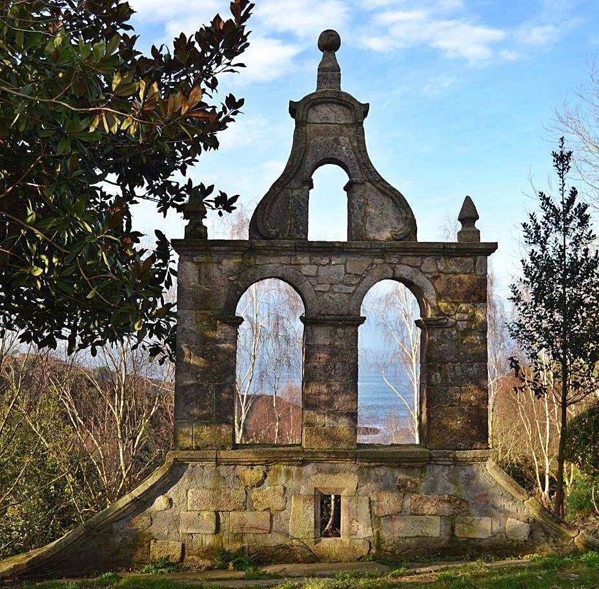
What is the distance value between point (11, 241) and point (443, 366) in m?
4.76

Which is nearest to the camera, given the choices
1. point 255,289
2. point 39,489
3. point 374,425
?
point 39,489

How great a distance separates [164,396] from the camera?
1465 centimetres

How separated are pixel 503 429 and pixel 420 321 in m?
9.99

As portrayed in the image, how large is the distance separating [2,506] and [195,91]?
8.52m

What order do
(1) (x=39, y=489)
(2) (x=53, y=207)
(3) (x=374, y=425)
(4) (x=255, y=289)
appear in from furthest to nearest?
(3) (x=374, y=425) > (4) (x=255, y=289) > (1) (x=39, y=489) > (2) (x=53, y=207)

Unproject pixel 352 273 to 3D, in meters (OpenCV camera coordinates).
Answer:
(0.61, -0.25, 7.60)

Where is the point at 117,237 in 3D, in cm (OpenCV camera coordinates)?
(-187, -59, 678)

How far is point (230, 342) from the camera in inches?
296

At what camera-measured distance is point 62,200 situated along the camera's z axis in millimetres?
5508

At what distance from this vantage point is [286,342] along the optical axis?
1814 centimetres

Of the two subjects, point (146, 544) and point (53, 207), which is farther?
point (146, 544)

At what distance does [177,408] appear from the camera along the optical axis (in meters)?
7.43

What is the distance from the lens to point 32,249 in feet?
18.1

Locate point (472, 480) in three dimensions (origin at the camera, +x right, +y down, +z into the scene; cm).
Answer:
(198, 213, 755)

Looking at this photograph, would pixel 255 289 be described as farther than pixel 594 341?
Yes

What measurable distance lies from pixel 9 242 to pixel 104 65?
1.75 metres

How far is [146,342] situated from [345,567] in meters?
4.41

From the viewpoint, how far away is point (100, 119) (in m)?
5.48

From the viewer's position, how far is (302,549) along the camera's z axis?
7395mm

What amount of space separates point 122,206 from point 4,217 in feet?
3.52

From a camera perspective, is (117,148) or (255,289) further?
(255,289)

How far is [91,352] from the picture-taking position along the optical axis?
24.0 ft
